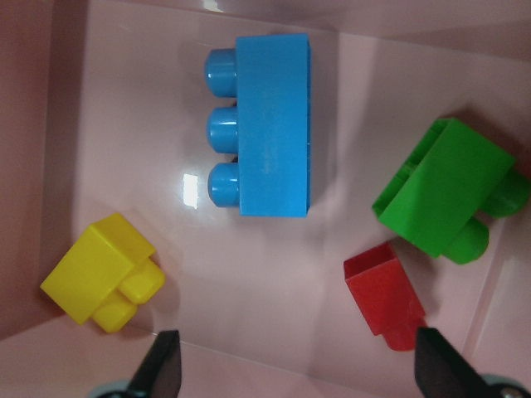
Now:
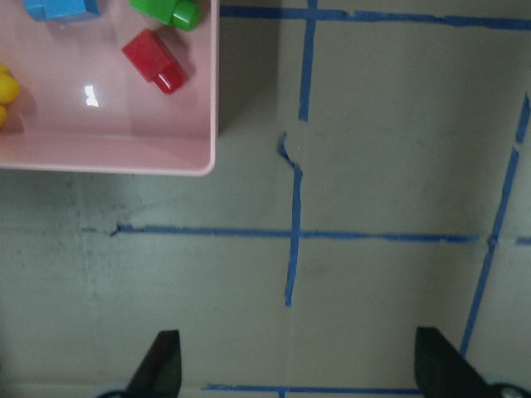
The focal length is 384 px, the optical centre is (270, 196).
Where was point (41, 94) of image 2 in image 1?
[193, 296]
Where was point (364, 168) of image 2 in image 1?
out of view
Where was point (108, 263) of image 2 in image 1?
out of view
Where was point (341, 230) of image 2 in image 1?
out of view
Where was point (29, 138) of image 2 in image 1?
hidden
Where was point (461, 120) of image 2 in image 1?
out of view
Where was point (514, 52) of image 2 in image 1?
out of view
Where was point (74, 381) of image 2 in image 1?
out of view
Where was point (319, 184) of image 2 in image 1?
out of view
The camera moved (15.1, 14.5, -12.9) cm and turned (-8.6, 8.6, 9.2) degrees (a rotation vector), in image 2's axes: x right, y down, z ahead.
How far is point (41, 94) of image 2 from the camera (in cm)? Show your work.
Match in image 1: (193, 296)
Lens distortion: small
With the camera's turn undone = (193, 296) rotated by (8.6, -8.6, -9.2) degrees = (147, 255)
Shift in y = 255 - 94 = 161 px
Pixels from centre = 255 - 196 = 59 px
Depth = (focal length × move down - pixels from centre × move ahead) / shift = (384 × 14.5 - 59 × (-12.9)) / 161 = (5568 - (-761.1)) / 161 = 6329.1 / 161 = 39.3 cm
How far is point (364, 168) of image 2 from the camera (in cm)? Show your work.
Match in image 1: out of view, so can't triangulate
Depth by eye ≈ 42.7 cm
